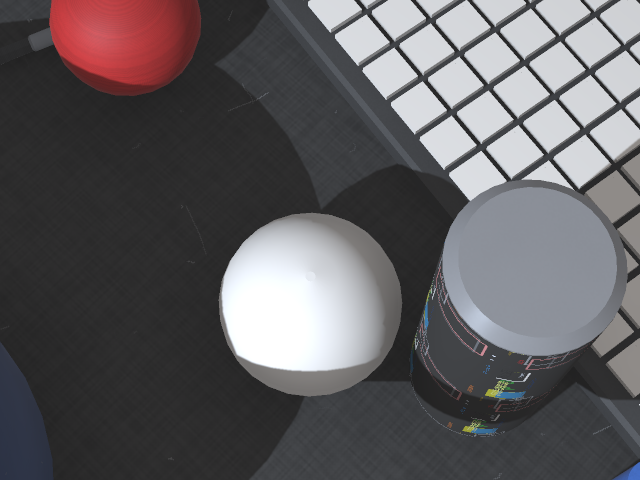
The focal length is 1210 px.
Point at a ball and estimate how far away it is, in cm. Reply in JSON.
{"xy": [310, 304], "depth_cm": 41.0}
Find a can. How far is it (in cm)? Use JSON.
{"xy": [514, 304], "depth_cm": 34.0}
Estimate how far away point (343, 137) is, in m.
0.503
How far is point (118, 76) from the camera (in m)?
0.472
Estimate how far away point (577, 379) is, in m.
0.464
